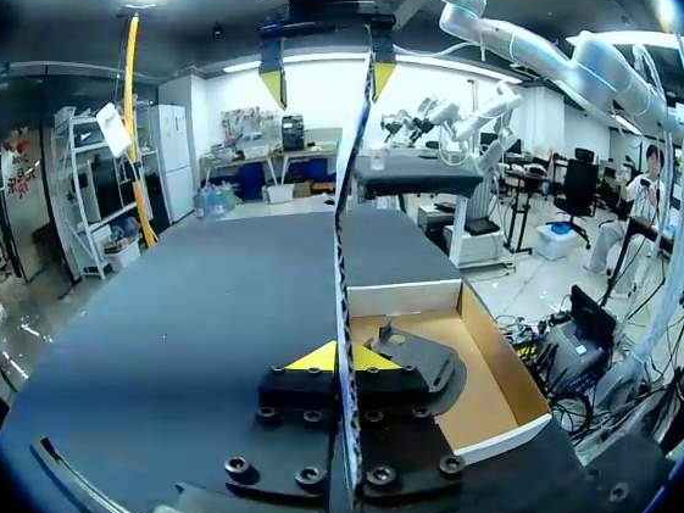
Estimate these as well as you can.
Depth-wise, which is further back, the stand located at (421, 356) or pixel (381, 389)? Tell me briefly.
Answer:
The stand located at (421, 356) is the more distant one.
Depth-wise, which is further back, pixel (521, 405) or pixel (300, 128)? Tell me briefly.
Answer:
Pixel (300, 128) is the more distant one.
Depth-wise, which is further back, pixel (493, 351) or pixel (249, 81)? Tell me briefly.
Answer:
Pixel (249, 81) is the more distant one.
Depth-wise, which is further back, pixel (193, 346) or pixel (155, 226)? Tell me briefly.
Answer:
Pixel (155, 226) is the more distant one.
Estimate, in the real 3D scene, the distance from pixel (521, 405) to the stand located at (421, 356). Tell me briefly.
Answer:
Straight line: 10.5 centimeters.
